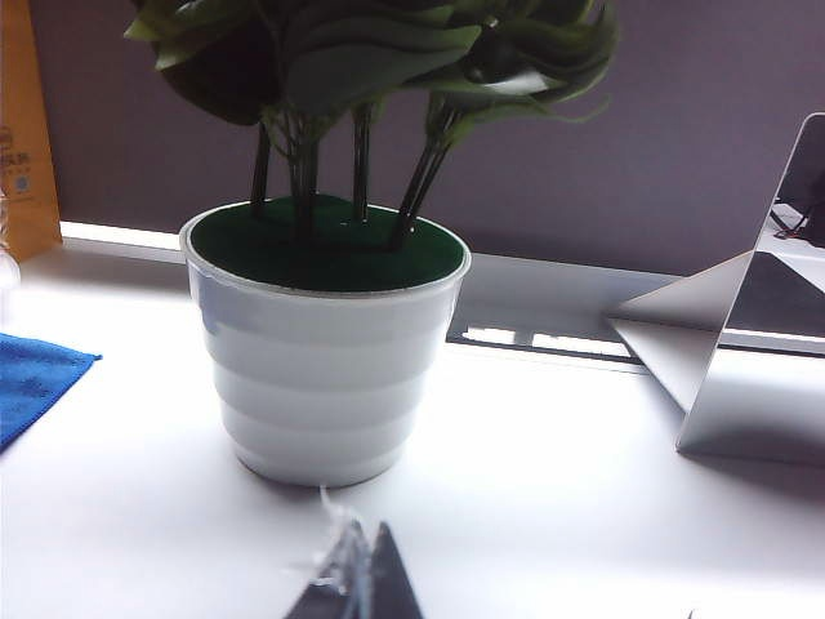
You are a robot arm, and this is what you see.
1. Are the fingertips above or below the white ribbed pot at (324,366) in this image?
below
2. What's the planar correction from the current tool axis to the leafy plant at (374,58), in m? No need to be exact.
0.01 to the left; 0.06 up
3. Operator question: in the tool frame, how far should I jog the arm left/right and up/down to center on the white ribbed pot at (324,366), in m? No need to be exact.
0.04 to the left; 0.09 down
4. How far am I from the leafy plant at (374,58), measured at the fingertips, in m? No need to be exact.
0.17
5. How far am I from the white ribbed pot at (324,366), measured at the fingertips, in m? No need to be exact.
0.20
